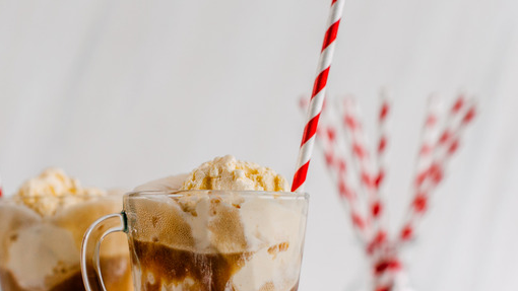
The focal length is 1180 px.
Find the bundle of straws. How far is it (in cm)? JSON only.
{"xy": [370, 189], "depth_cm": 97.7}
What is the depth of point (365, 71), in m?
1.17
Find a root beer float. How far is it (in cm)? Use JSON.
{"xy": [215, 276], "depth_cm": 57.0}
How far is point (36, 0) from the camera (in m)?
1.03
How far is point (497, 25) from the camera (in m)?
1.22
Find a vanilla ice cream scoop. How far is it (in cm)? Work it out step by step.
Pixel: (234, 176)
Opposite edges: (190, 174), (285, 180)
Size in pixels = √((285 − 190)² + (180 − 174)²) = 95 px
True size ≈ 4.8 cm
Depth = focal length × true size ÷ size in pixels = 1180 × 4.8 ÷ 95 = 59.6 cm
